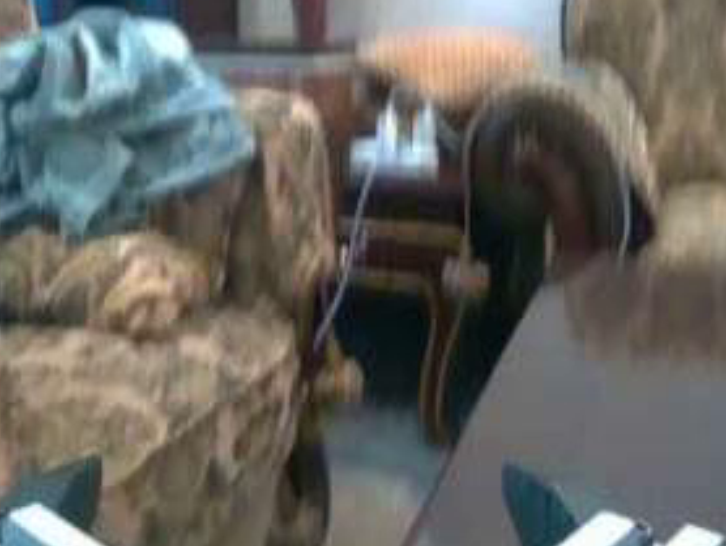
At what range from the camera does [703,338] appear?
1.07m

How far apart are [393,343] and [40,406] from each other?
4.421 ft

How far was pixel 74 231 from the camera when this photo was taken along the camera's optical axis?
4.185 ft

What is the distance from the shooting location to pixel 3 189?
1331 millimetres

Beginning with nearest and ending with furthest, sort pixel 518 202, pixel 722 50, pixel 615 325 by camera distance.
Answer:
1. pixel 615 325
2. pixel 518 202
3. pixel 722 50

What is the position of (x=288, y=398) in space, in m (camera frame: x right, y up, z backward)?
(-0.113, -0.135, -1.249)

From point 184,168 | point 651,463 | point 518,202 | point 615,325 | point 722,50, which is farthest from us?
point 722,50

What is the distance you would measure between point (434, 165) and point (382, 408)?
1.735ft

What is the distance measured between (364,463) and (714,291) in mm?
994

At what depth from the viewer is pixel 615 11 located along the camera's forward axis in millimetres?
2297

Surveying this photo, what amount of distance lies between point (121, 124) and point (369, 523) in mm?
860

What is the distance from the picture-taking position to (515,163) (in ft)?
6.01

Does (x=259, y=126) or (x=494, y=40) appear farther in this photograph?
(x=494, y=40)

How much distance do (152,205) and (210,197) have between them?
9.5cm

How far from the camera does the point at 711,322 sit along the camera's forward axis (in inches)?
44.18

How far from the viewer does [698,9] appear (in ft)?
7.32

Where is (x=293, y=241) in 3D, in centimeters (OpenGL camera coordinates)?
(-11.6, 4.0, -137.6)

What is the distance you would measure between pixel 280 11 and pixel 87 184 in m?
1.78

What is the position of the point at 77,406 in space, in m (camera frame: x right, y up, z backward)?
(-0.337, -0.117, -0.974)

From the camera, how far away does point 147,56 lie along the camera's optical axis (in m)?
1.37

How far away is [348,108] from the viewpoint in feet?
7.59

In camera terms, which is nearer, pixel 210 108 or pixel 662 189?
pixel 210 108

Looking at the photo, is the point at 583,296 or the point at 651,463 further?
the point at 583,296
